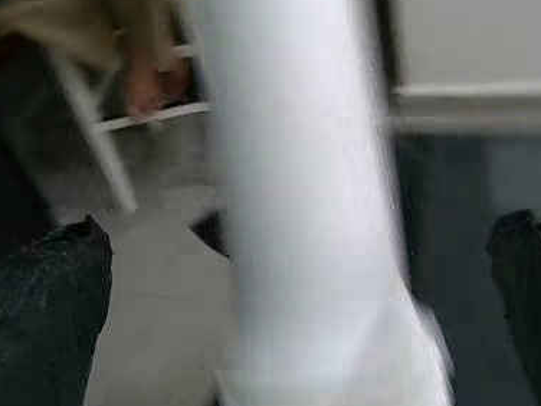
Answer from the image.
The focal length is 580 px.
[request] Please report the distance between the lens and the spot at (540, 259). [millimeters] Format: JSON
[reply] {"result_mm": 87}
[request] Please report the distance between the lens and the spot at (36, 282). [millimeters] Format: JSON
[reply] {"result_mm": 76}
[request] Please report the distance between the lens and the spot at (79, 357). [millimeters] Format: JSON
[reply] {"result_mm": 83}
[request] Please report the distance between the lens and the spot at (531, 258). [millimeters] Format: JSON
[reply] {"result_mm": 90}
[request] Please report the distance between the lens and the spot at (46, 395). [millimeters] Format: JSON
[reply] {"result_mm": 73}
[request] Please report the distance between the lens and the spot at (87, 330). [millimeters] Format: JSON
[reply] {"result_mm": 88}
